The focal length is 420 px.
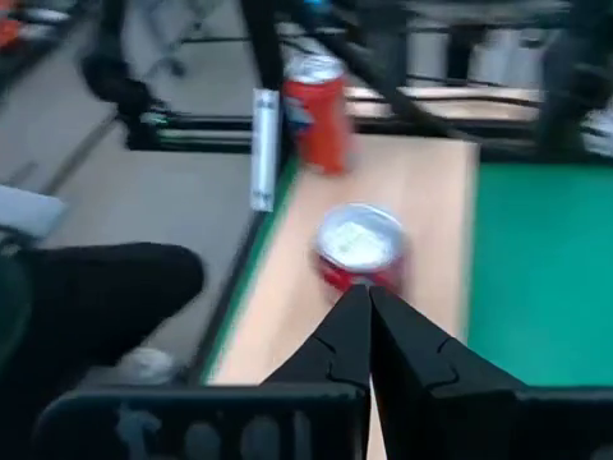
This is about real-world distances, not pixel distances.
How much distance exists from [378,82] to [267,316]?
30.0 centimetres

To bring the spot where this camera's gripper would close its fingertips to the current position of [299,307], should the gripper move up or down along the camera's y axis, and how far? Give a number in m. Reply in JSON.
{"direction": "down", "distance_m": 0.051}

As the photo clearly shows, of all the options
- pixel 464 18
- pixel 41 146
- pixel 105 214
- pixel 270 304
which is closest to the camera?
pixel 464 18

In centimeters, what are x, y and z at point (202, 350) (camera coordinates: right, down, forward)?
(-10.3, 12.0, 41.7)

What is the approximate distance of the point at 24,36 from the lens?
3.038m

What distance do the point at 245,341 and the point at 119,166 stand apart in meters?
1.944

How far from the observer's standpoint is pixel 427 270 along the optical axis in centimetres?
38.0

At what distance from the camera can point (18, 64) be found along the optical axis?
3.062 meters

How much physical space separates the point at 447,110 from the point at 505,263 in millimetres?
250

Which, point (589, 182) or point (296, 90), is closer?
point (296, 90)

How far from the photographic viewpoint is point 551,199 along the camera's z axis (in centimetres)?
46.3

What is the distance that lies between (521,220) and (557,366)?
0.168m

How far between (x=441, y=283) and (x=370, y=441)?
0.148m

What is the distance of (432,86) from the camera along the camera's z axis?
61.0cm

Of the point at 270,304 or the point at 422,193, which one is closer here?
the point at 270,304

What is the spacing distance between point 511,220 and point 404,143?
0.155 m

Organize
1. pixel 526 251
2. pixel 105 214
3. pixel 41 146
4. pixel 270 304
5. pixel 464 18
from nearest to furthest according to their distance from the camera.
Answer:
1. pixel 464 18
2. pixel 270 304
3. pixel 526 251
4. pixel 105 214
5. pixel 41 146

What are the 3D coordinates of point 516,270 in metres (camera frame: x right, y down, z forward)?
(0.216, 0.041, 0.413)

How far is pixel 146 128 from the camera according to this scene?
63.1cm

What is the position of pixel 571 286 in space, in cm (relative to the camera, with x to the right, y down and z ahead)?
(26.0, 5.6, 39.0)

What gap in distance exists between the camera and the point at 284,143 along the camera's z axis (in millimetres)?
555

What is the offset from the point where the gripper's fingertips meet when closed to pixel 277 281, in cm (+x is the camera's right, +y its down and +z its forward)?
(-4.4, 3.0, 29.3)

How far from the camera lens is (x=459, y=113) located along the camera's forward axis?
560 mm

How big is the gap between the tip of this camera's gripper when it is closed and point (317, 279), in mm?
287

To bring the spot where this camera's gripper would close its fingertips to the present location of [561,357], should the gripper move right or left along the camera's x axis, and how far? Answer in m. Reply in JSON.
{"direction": "right", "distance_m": 0.208}

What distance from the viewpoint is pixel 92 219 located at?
1809mm
